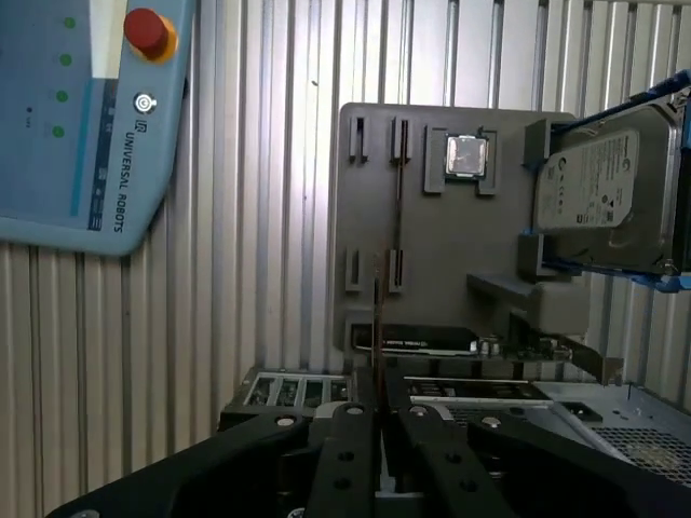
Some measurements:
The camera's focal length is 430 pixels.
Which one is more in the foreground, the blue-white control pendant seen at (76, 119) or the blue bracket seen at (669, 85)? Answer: the blue bracket
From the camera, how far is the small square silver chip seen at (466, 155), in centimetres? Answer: ~35.4 cm
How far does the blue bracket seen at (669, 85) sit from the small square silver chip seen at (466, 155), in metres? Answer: ~0.146 m
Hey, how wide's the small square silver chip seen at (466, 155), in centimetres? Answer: ~3.4 cm
